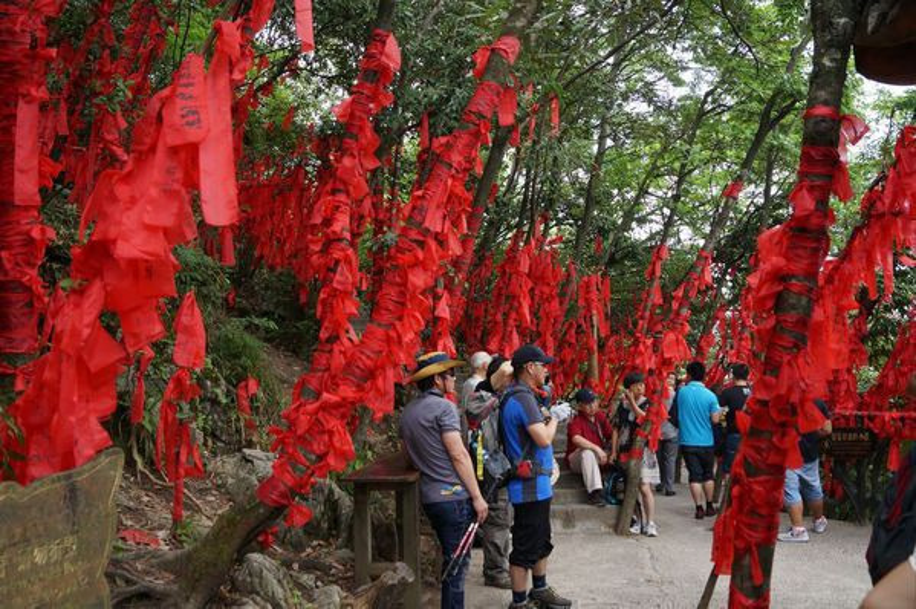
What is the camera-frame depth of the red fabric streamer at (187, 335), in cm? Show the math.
Edges: (191, 290), (188, 369)
Physical size across the line of sight ≈ 33.1 cm
Size in pixels = √((191 − 188)² + (369 − 290)²) = 79 px
Focal length ≈ 860 px
Distance from the camera = focal length × physical size / size in pixels = 860 × 33.1 / 79 = 360.3 cm
